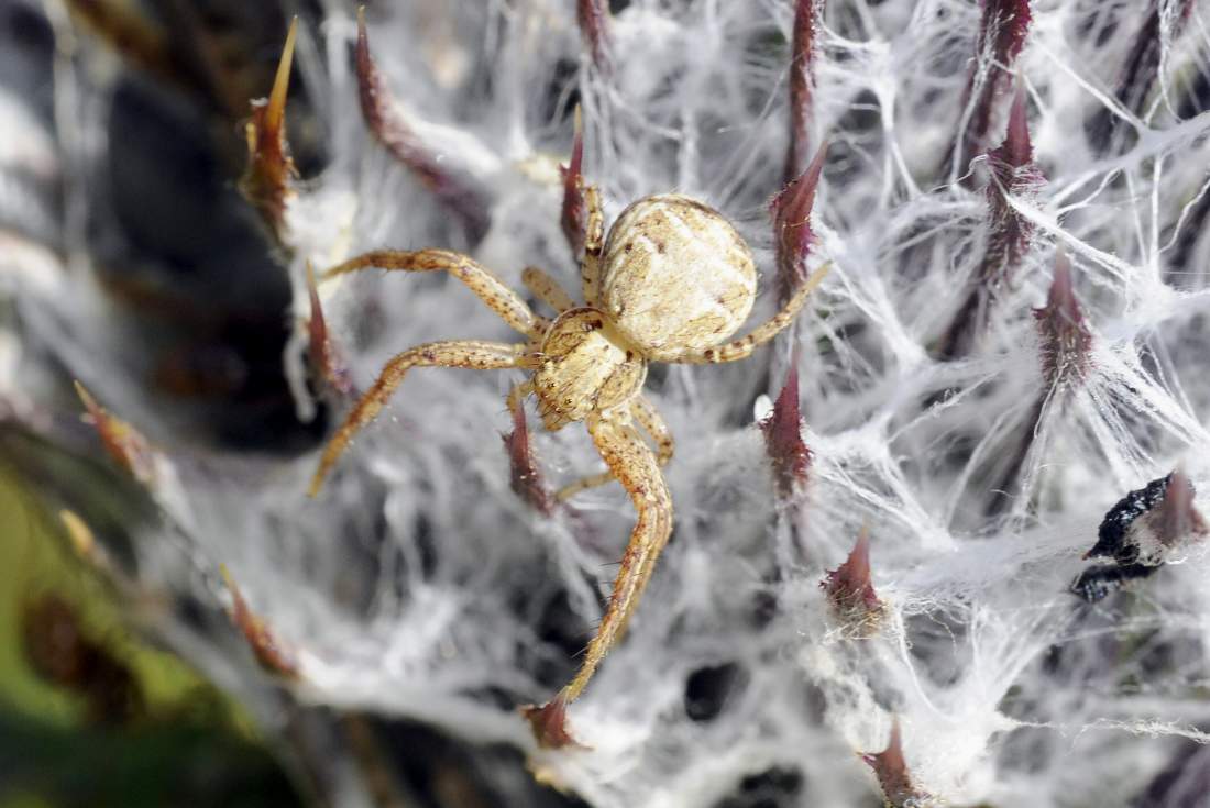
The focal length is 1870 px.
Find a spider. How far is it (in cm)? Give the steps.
Pixel: (601, 364)
Edge pixels: (537, 737), (663, 195)
Apparent size = sqrt((663 - 537)^2 + (737 - 195)^2) = 556 px
Real size ≈ 1.4 cm
Depth = focal length * real size / apparent size = 1870 * 1.4 / 556 = 4.7 cm
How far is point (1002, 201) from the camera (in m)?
0.041
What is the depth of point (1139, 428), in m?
0.042
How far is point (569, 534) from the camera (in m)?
0.046
